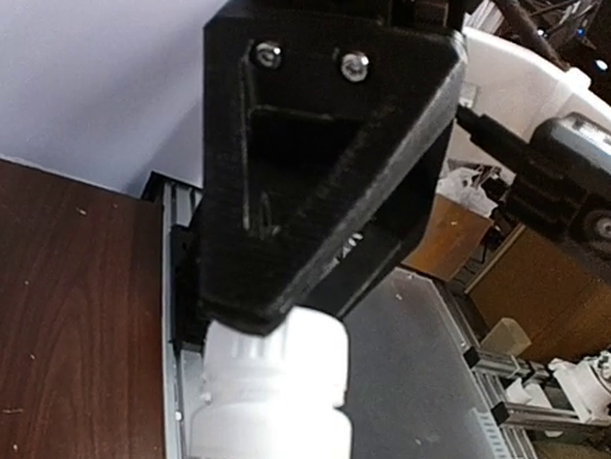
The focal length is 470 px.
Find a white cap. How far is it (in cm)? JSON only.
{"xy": [303, 356], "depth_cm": 8.3}
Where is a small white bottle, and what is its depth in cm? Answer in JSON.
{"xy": [268, 456], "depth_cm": 7.5}
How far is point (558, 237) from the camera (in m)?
0.120
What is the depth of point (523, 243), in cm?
265.3
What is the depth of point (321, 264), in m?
0.085
